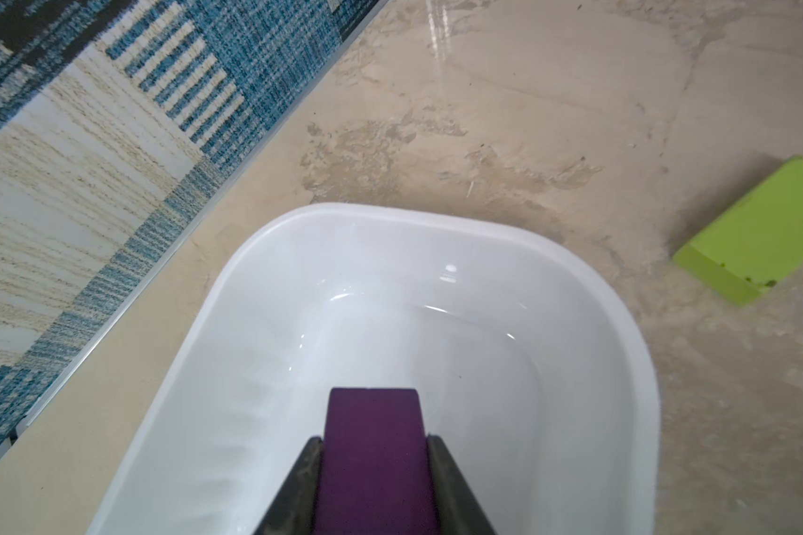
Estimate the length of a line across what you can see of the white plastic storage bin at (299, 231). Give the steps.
True size ≈ 17.8 cm
Edges: (161, 384), (656, 384)
Size in pixels = 656 - 161 = 495 px
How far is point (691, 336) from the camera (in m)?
0.14
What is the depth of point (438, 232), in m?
0.12
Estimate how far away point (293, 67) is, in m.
0.36
